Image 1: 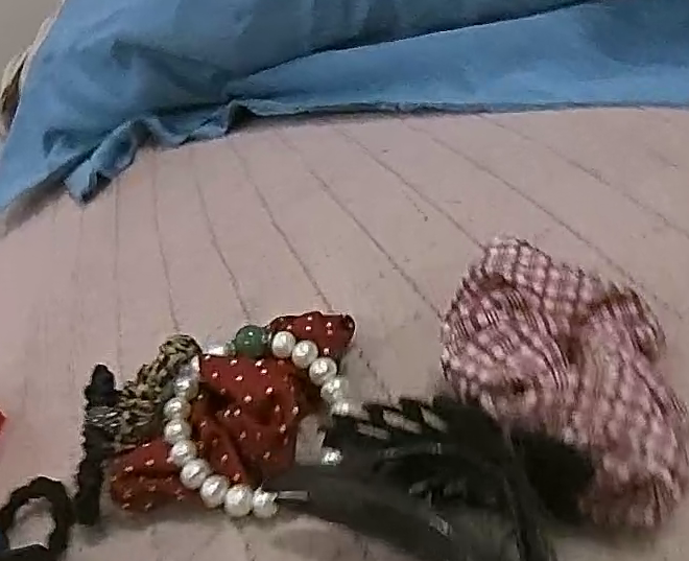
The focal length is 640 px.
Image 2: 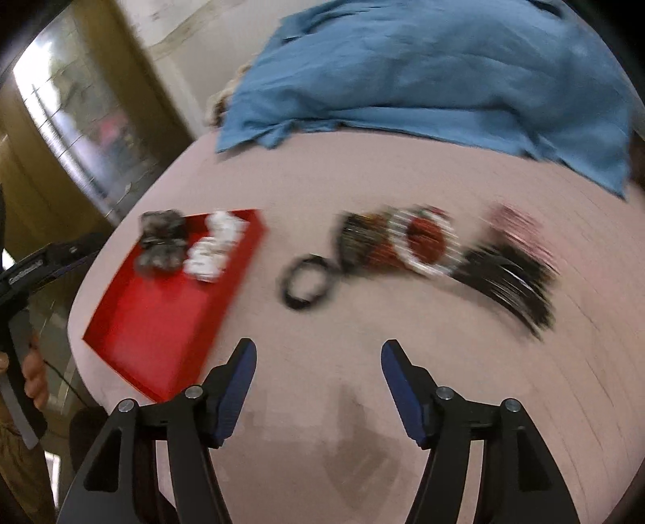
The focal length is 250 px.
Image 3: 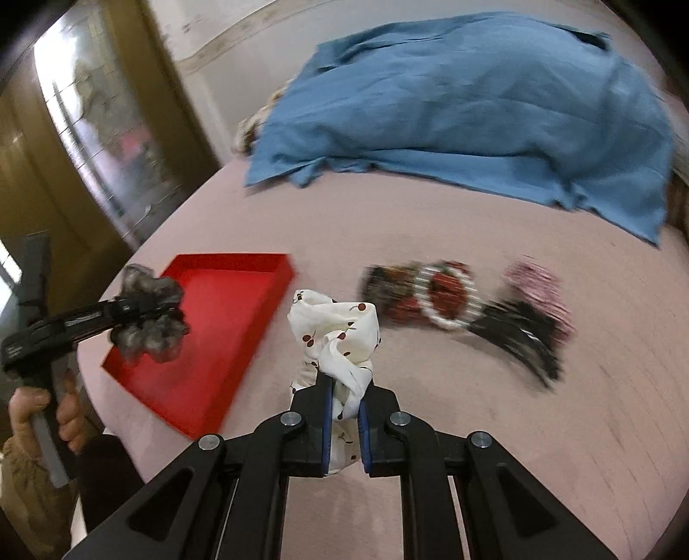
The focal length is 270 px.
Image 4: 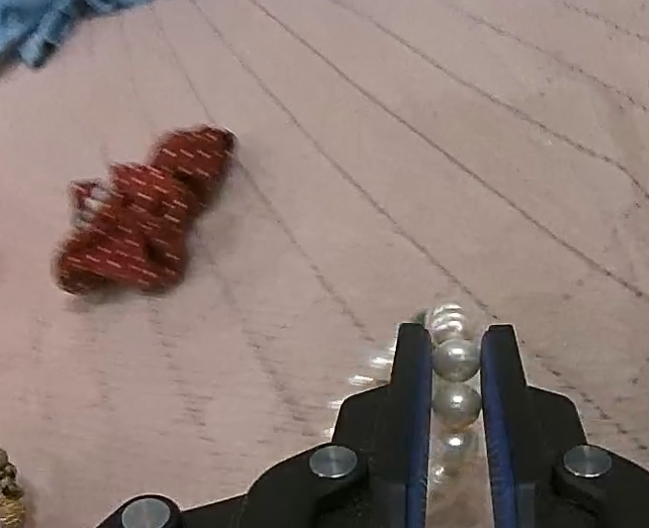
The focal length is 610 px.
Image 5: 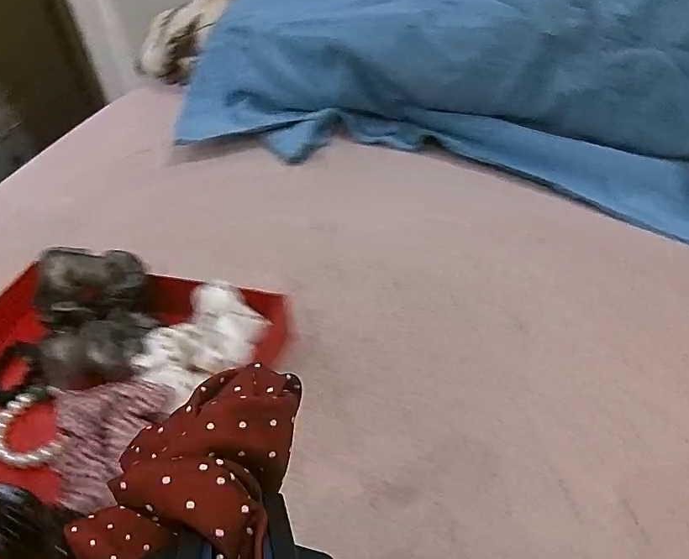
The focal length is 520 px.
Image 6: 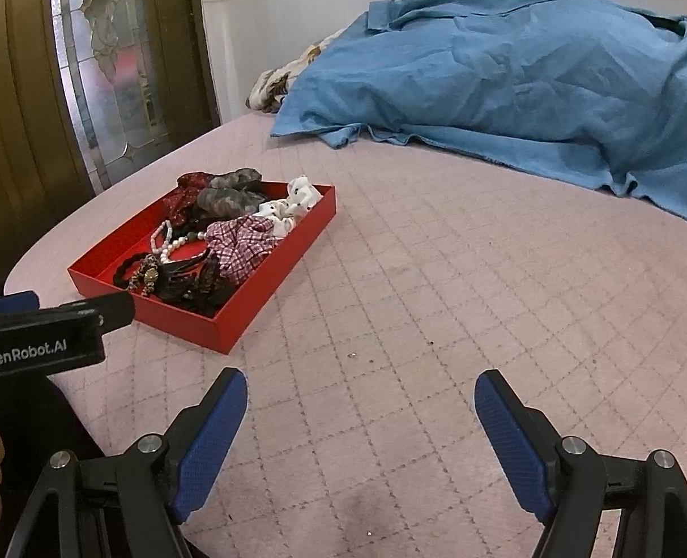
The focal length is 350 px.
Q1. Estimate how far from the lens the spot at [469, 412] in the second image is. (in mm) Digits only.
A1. 63

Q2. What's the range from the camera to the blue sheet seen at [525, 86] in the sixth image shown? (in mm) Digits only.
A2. 473

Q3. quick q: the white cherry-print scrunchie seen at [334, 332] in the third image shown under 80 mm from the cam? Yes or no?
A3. No

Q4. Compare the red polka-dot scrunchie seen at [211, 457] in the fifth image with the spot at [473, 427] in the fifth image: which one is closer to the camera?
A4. red polka-dot scrunchie seen at [211, 457] in the fifth image

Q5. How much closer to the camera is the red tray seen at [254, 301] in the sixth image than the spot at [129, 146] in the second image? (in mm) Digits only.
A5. 452

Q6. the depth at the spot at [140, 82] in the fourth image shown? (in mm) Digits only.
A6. 400

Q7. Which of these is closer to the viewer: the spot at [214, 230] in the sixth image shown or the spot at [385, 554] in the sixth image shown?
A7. spot at [385, 554] in the sixth image shown

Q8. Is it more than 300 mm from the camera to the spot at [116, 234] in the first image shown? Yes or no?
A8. Yes

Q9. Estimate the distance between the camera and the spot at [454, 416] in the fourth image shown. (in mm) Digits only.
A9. 120

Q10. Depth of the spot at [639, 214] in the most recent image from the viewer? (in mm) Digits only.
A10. 375

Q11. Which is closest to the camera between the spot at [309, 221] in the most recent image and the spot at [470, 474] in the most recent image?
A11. spot at [470, 474] in the most recent image

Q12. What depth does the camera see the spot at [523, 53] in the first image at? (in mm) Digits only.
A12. 396

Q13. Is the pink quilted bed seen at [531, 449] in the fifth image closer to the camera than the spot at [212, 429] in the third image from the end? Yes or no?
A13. No

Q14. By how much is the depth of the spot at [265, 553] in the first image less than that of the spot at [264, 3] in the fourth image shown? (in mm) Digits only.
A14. 209

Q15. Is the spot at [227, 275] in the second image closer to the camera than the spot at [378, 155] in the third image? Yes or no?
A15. Yes

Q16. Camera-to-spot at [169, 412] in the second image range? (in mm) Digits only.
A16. 62

